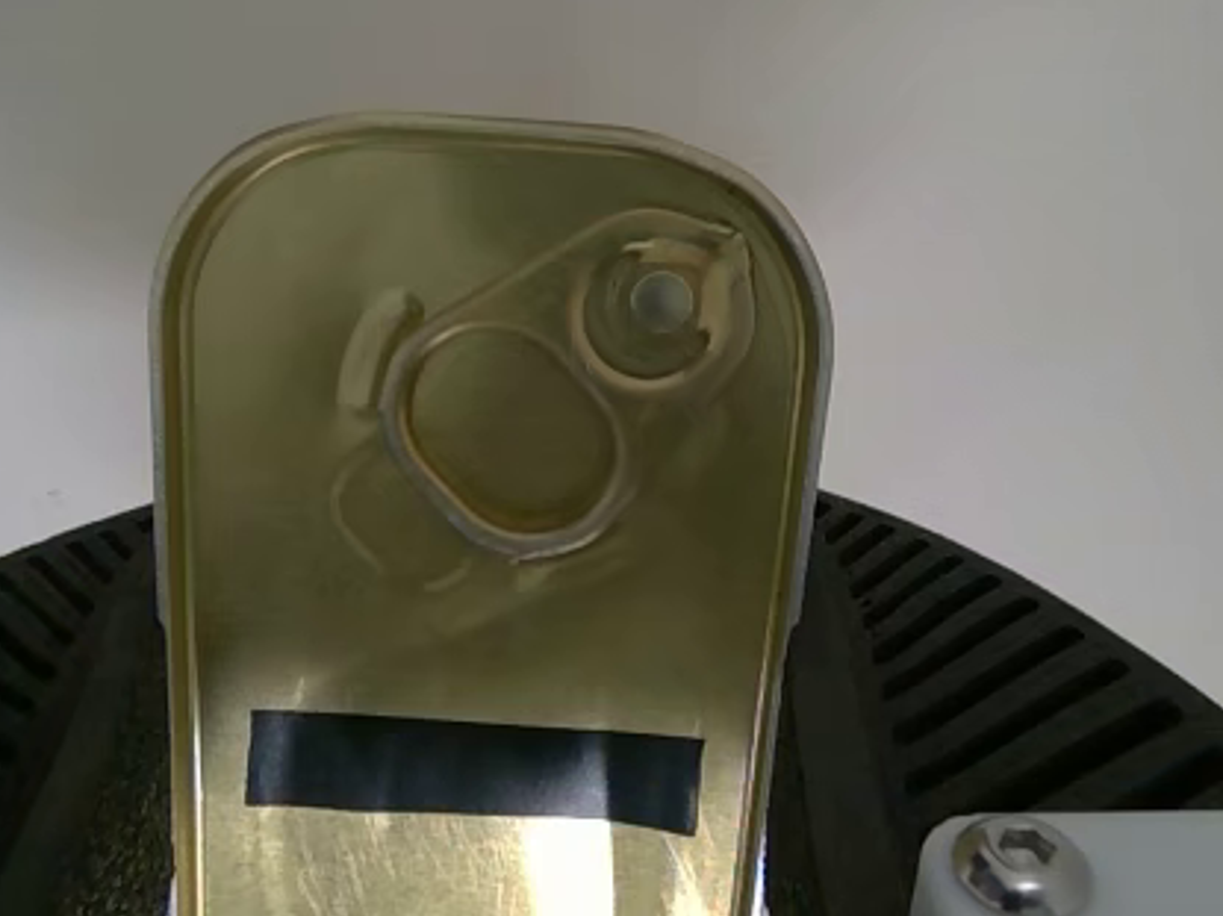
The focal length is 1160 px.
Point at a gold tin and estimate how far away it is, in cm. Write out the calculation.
Position in the image: (493, 631)
Edges: (162, 614), (782, 659)
Apparent size = sqrt((782 - 162)**2 + (659 - 614)**2) = 622 px
Physical size ~ 5.2 cm
Distance from the camera = focal length * physical size / apparent size = 1160 * 5.2 / 622 = 9.7 cm
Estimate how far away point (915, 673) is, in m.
0.090
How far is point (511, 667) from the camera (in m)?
0.097
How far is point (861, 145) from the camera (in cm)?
18.9
